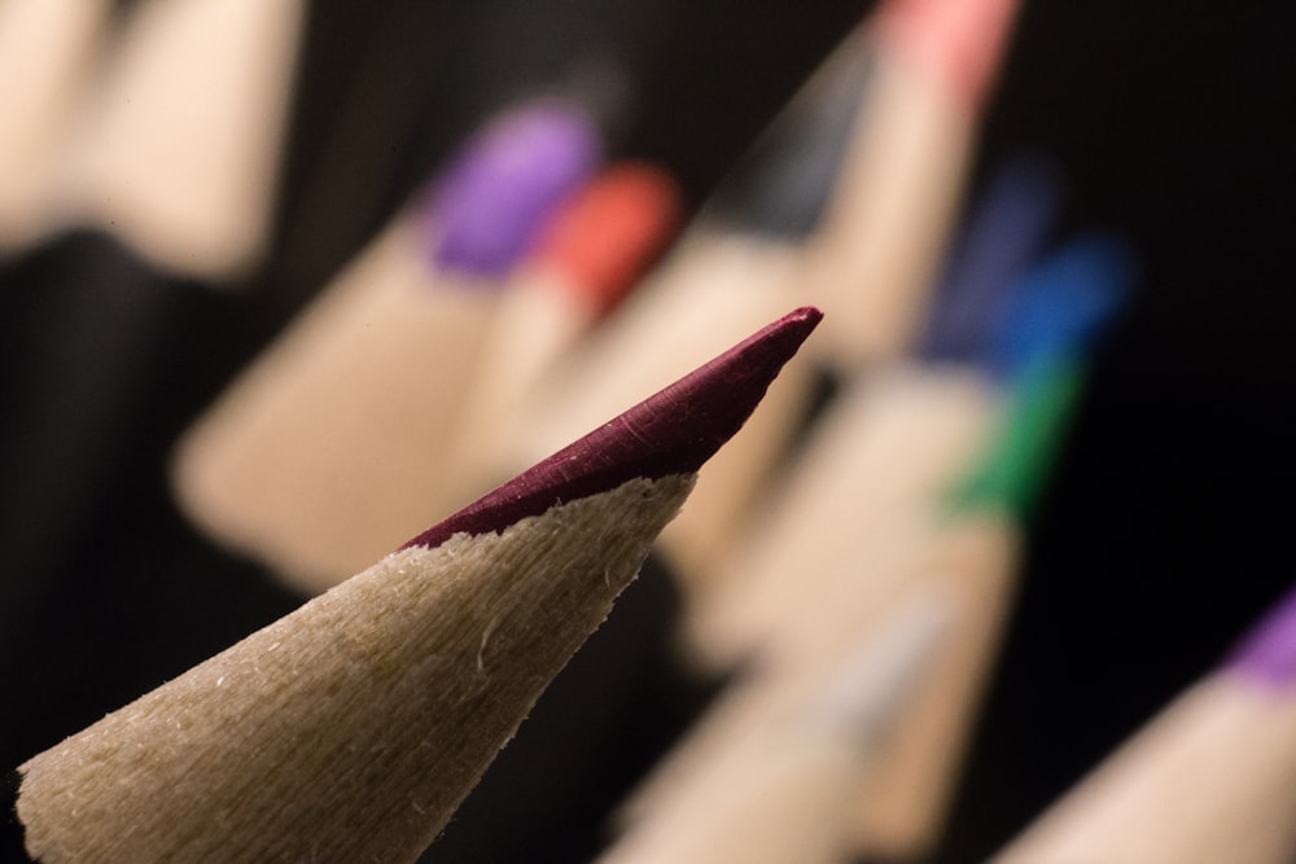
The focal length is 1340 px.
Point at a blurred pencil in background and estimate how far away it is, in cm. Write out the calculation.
Position in the image: (381, 365)
Edge pixels: (249, 548), (568, 105)
Size in the image = sqrt((568 - 249)^2 + (548 - 105)^2) = 546 px
True size: about 2.1 cm
Depth = focal length * true size / size in the image = 1340 * 2.1 / 546 = 5.2 cm
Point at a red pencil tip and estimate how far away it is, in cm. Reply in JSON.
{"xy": [643, 435], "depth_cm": 2.8}
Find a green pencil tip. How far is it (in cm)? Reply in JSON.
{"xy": [1024, 439], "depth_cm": 5.3}
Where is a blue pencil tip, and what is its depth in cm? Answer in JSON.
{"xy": [1064, 302], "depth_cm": 5.2}
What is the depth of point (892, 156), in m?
0.05
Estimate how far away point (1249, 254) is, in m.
0.05
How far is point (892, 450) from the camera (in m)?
0.05
